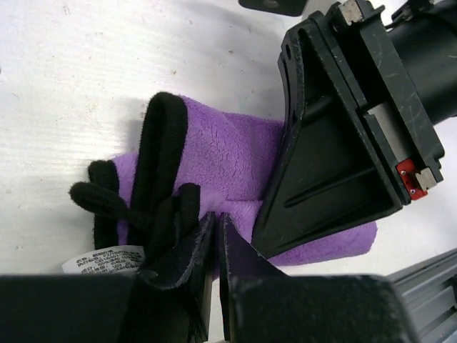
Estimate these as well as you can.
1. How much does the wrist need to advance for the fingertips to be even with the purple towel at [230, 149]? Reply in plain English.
Looking down the gripper's axis, the fingertips are behind the purple towel by 1.1 inches.
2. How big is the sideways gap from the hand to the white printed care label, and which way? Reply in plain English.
The side-to-side move that centers the gripper on the white printed care label is 1.6 inches left.
